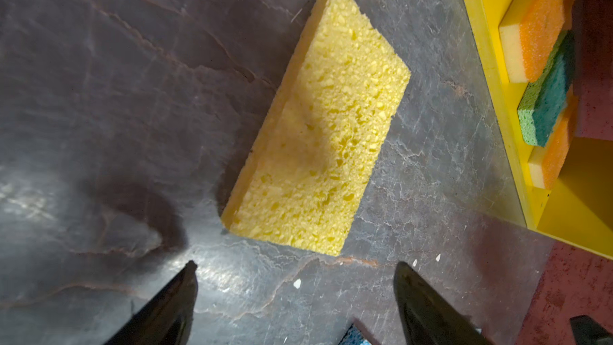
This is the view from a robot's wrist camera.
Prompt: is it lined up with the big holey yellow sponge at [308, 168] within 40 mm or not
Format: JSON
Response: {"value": true}

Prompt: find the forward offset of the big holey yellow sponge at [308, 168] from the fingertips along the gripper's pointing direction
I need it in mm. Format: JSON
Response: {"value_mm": 39}

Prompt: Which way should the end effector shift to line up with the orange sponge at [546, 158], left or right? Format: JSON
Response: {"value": "right"}

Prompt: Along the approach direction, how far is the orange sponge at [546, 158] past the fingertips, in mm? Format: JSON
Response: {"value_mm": 210}

